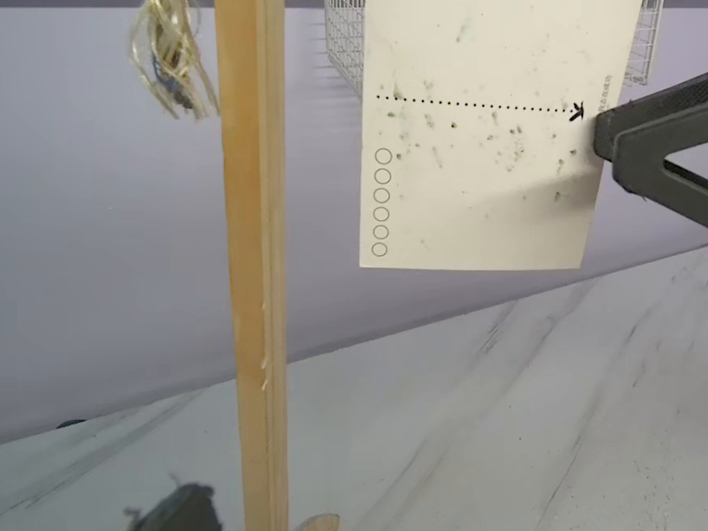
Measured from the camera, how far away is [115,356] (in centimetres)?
62.9

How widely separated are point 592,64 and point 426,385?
0.477 m

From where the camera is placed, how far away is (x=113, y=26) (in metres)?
0.480

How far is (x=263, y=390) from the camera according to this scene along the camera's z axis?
0.242m

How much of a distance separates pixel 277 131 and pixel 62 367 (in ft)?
1.641

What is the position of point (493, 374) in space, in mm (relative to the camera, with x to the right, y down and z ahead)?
(159, 116, 605)

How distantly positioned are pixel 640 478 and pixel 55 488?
0.514 metres

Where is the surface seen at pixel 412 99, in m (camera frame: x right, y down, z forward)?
(0.020, -0.051, 0.175)

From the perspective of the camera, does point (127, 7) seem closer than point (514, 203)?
No

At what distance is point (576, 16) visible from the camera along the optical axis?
15.8 centimetres

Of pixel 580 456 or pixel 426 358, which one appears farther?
pixel 426 358

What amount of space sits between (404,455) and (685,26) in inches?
23.61

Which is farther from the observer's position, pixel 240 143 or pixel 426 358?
pixel 426 358

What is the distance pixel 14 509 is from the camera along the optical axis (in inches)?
21.57

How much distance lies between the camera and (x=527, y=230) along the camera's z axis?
0.198m

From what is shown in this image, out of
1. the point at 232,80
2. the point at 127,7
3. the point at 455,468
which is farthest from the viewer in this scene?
the point at 455,468

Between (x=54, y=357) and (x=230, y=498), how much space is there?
22.1 centimetres

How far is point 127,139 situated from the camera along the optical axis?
0.526 m

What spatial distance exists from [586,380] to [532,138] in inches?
18.85

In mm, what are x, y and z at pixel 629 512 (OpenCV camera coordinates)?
(243, 205, 453)

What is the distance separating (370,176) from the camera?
0.190m

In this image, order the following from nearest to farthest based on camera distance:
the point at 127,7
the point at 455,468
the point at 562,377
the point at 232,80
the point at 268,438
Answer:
the point at 232,80 < the point at 268,438 < the point at 127,7 < the point at 455,468 < the point at 562,377

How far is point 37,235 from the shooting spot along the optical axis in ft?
1.807
